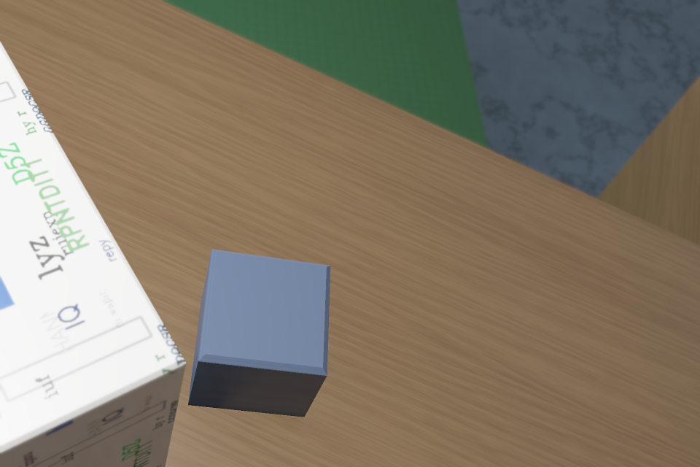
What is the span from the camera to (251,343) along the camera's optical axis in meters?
0.200

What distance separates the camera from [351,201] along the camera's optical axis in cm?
26.7

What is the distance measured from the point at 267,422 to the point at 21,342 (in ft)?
0.311

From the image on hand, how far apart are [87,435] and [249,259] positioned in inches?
2.93

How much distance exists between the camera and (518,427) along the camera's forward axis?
0.239 m

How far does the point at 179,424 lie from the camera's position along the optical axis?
0.712 ft

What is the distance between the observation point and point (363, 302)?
0.816ft

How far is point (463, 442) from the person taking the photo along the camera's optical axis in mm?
233

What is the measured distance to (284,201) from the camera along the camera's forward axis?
0.261 m

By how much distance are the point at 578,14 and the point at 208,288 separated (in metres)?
2.347

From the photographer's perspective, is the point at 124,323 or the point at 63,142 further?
the point at 63,142

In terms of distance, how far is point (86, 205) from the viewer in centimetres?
15.5

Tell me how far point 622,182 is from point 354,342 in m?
0.350

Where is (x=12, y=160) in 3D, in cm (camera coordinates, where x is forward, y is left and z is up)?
(15.7, 6.1, 1.3)

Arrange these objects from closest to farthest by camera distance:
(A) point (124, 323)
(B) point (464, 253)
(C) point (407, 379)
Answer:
1. (A) point (124, 323)
2. (C) point (407, 379)
3. (B) point (464, 253)

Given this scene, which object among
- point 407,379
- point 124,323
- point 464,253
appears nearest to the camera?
point 124,323

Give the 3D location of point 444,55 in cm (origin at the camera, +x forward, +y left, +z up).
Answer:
(122.6, -13.5, 25.4)

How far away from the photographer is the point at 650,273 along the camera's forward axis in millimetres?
281

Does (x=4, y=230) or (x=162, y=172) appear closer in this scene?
(x=4, y=230)

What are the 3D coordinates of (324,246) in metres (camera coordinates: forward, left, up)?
(0.256, 0.007, -0.004)

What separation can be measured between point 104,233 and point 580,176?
198.6cm

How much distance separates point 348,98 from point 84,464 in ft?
0.544

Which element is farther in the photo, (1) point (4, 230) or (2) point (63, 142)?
(2) point (63, 142)
